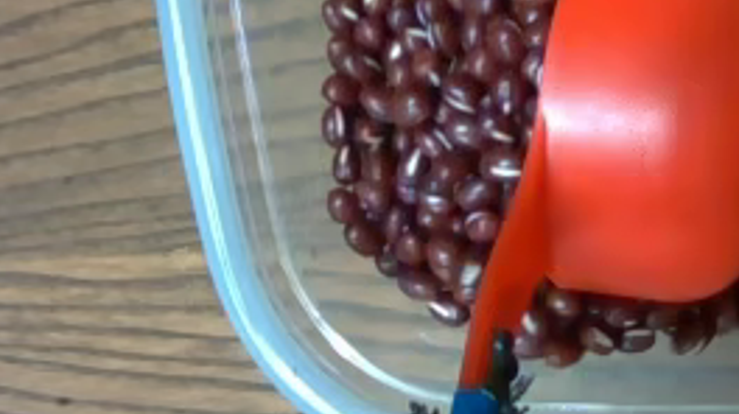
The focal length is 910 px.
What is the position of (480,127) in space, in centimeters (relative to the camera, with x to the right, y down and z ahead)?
(1.9, -1.4, 15.2)

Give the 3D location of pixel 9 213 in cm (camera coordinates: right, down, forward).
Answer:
(-9.8, 0.1, 26.8)

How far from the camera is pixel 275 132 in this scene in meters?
0.225

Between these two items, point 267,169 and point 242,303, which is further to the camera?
point 267,169

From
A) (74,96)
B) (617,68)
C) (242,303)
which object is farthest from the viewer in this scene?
(74,96)

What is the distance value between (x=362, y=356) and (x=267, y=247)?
0.118 feet

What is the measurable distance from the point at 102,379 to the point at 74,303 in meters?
0.022

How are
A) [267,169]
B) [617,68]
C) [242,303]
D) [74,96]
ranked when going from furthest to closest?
[74,96] > [267,169] > [242,303] > [617,68]

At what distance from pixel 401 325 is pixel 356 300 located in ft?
0.042

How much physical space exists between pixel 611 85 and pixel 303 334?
13.7 cm

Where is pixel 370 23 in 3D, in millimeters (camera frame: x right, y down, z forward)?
(1, -33, 162)

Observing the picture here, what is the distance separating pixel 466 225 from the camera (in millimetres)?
155

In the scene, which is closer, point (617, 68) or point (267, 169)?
point (617, 68)

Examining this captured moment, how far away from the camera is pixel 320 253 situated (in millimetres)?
227

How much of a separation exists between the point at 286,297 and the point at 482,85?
10.1 cm

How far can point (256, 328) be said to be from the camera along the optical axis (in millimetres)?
148

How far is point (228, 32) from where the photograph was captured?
22.4 cm

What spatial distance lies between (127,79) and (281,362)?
0.388 ft

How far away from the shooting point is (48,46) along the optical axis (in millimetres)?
249

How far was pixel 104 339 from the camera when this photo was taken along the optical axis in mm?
264

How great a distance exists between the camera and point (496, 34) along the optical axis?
0.487 feet

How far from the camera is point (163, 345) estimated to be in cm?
25.5

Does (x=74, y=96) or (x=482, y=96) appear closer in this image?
(x=482, y=96)
